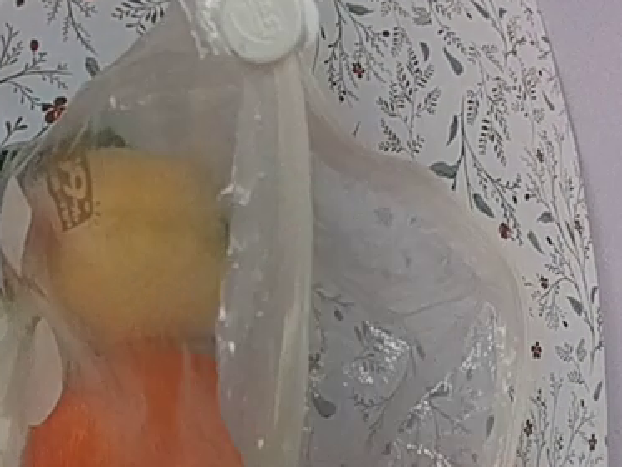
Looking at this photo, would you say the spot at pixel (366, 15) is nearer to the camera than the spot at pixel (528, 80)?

Yes.

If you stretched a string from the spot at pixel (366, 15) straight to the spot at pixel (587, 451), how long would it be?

48.9 centimetres.

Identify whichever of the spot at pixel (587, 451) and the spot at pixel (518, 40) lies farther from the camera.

The spot at pixel (518, 40).

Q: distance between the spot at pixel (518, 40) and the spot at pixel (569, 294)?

30.3 centimetres.

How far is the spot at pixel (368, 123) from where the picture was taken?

45.3 centimetres.

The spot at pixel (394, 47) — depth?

49.9 centimetres.

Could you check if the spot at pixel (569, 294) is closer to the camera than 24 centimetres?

No.

